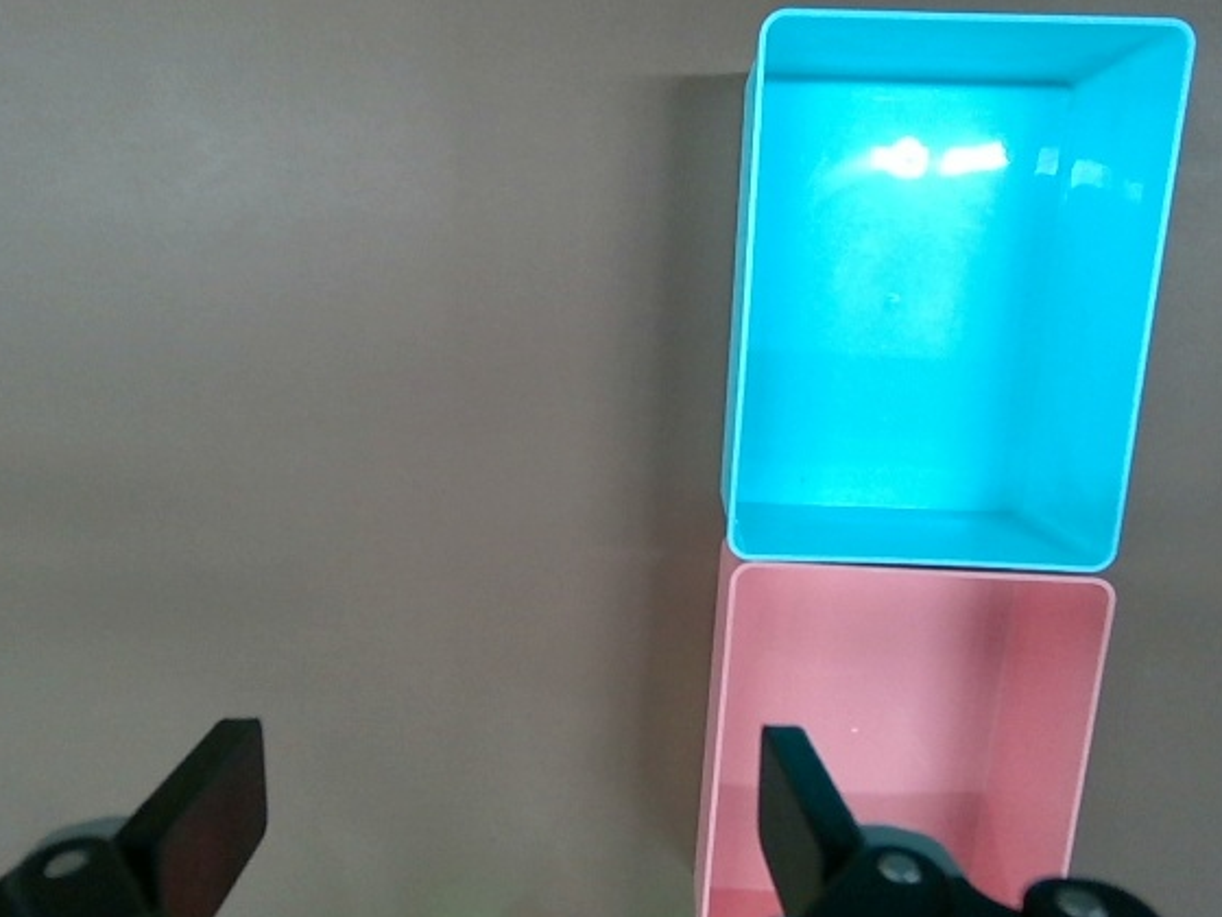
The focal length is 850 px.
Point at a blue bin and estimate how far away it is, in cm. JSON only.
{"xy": [954, 182], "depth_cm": 57.5}
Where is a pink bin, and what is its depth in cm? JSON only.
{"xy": [941, 688], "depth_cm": 63.6}
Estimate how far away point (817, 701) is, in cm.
64.2
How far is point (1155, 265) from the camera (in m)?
0.48
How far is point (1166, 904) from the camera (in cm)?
66.5
